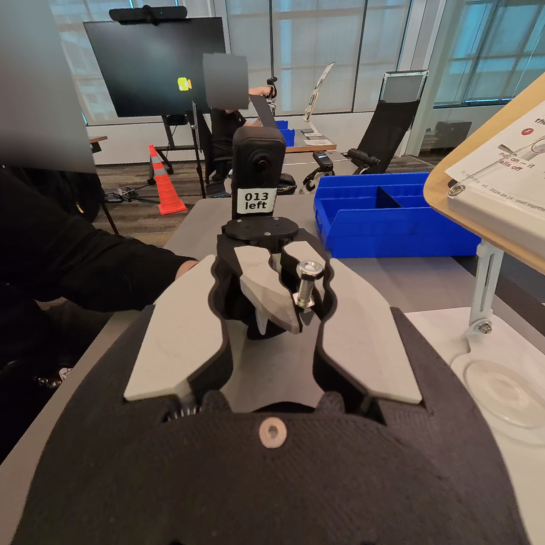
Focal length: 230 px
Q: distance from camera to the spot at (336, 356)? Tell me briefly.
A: It's about 7.2 cm away.
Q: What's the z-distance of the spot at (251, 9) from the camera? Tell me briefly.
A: The camera is 362.2 cm from the spot at (251, 9).
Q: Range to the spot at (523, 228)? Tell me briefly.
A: It's roughly 14.4 cm from the lens.
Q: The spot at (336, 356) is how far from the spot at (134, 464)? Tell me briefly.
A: I'd say 5.5 cm.
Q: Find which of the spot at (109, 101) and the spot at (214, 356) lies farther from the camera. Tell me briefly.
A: The spot at (109, 101), it's more distant.
